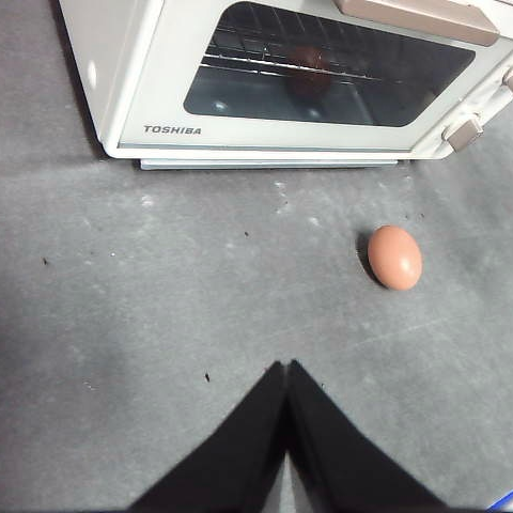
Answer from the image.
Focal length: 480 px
- State the lateral offset of the egg at (x=393, y=253) with respect to the gripper tips. Answer in cm.
- In the left-right direction, the egg at (x=393, y=253) is displaced from the claw by 9cm right.
- Tell me the along-axis distance from the gripper's tips to the egg at (x=393, y=253). Answer in cm.
- Measured along the approach axis, the fingertips are short of the egg at (x=393, y=253) by 29cm.
